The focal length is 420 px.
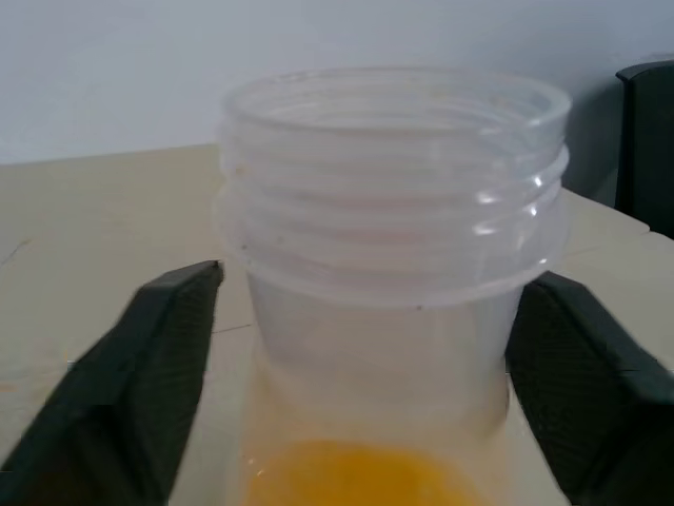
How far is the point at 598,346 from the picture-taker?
0.06 metres

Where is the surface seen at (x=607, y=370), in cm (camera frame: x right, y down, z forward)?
(4.1, 1.8, 6.1)

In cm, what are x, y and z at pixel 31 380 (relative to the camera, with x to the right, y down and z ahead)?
(-15.4, 6.5, 21.1)

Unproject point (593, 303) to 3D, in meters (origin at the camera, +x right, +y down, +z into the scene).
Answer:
(0.045, 0.009, 0.071)

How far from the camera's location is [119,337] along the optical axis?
0.06 meters

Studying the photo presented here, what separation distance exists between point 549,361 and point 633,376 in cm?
1.5

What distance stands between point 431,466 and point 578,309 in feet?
0.18

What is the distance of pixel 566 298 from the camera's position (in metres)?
0.07

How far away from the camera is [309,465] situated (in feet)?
0.33

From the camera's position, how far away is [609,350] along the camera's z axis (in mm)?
62

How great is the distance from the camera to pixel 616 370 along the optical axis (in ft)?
0.20

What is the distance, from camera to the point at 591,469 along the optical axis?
64 millimetres

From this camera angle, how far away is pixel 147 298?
70 millimetres

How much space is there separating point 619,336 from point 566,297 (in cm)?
1.0

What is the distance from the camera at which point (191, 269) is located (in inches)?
3.40
